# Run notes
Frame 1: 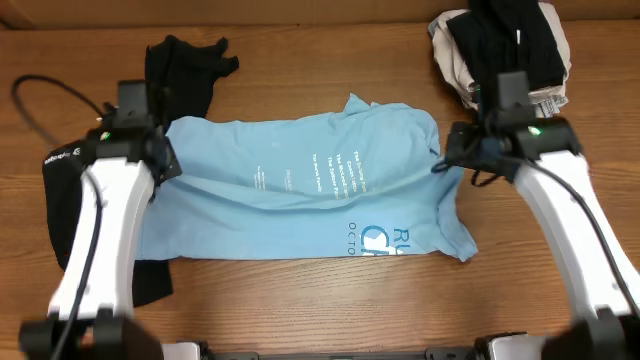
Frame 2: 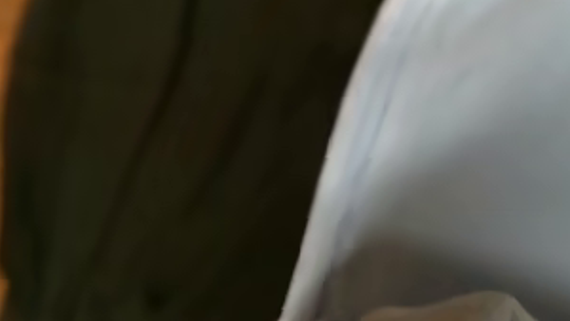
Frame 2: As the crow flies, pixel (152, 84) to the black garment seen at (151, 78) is 0.3 centimeters.
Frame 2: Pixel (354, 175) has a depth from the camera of 25.5 centimeters.
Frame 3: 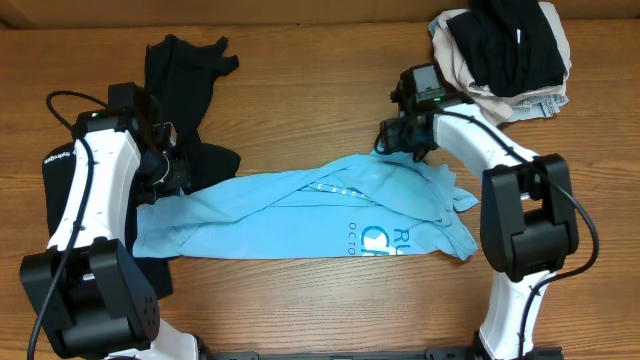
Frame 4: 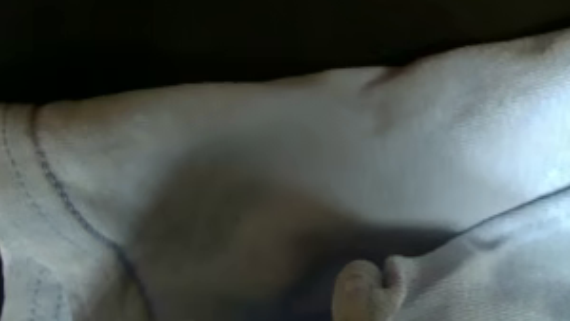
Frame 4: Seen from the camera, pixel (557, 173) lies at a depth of 15.8 centimeters.
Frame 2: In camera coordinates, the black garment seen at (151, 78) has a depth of 29.5 centimeters.
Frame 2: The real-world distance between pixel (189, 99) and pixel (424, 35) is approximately 11.4 centimeters.
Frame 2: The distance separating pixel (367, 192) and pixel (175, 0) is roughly 12.4 centimeters.
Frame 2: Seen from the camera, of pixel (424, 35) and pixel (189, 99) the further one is pixel (189, 99).
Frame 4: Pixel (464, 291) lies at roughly 16.9 centimeters from the camera.
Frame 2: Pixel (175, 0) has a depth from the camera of 28.5 centimeters.
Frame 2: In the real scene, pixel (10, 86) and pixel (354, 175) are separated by 17.9 centimeters, point to point.
